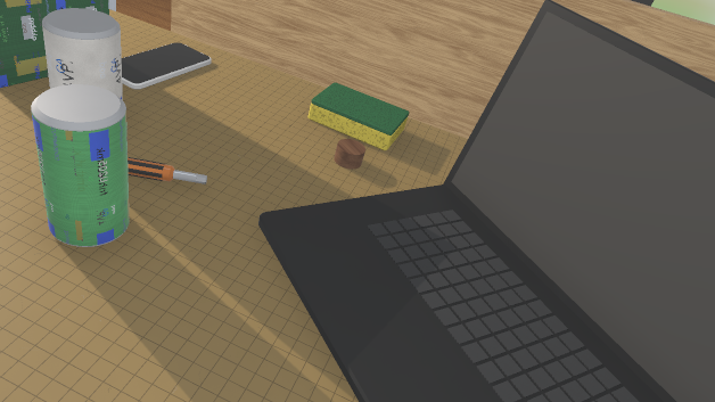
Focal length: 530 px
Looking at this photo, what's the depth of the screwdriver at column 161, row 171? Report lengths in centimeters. The camera is 51.4 cm from the screwdriver at column 161, row 171.
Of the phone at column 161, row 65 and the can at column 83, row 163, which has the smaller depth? The can, by the look of it.
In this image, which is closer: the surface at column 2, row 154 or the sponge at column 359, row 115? The surface at column 2, row 154 sits closer.
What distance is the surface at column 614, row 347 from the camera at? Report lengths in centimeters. 47.4 cm.
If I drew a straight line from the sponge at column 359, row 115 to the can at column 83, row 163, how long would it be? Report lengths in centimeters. Around 37.0 cm, point to point.
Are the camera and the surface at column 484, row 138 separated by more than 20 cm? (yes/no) Yes.
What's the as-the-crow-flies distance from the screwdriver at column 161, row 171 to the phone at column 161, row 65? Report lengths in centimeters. Around 25.5 cm, point to point.
